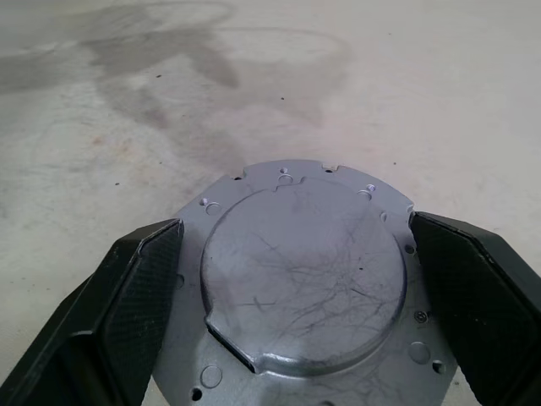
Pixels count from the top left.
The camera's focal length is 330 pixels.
distance camera the point at column 325, row 189
Use m.
0.107

From the camera, how far is the point at column 111, row 109? Use m.
0.222

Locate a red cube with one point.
No red cube in view

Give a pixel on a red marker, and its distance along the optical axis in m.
No red marker in this image

